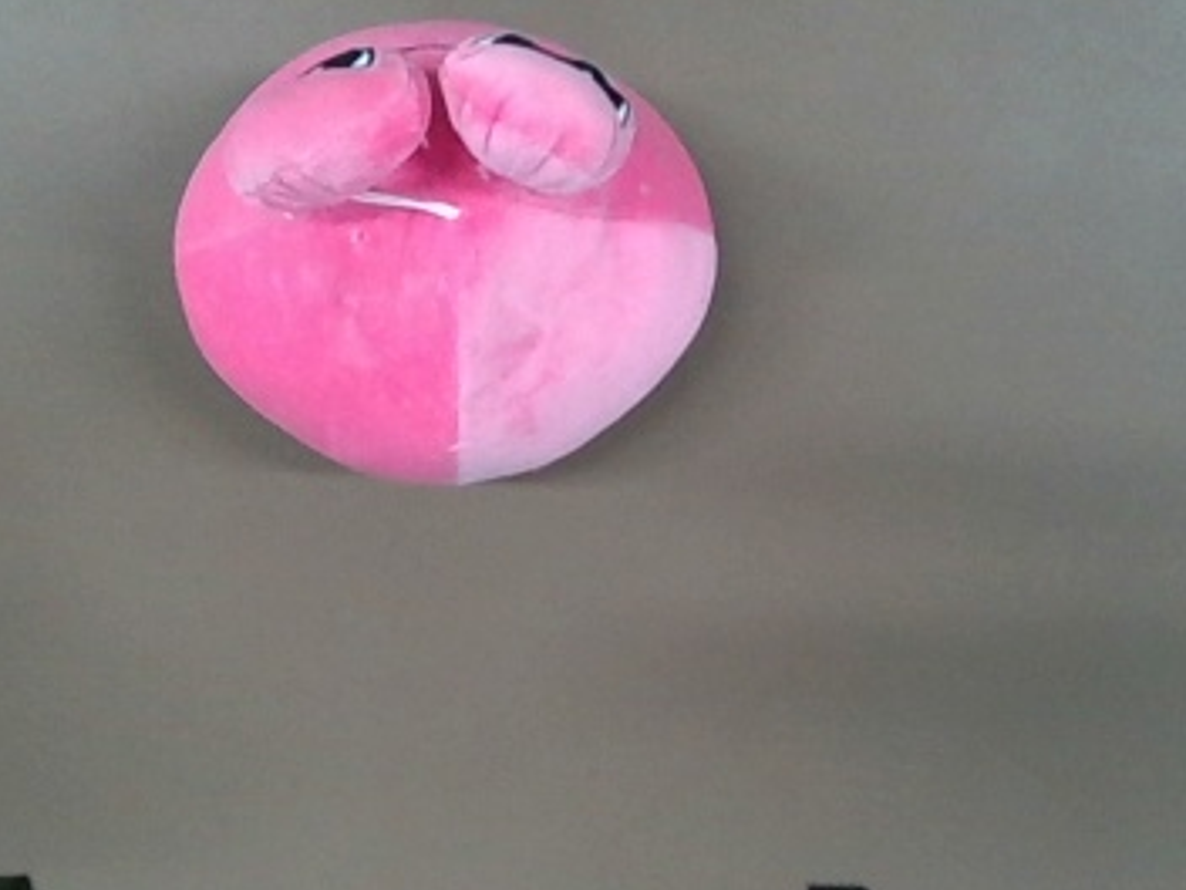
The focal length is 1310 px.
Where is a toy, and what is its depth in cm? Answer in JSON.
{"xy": [449, 237], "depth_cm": 38.7}
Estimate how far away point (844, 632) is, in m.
0.544
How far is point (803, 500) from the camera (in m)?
0.530
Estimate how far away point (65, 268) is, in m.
0.507
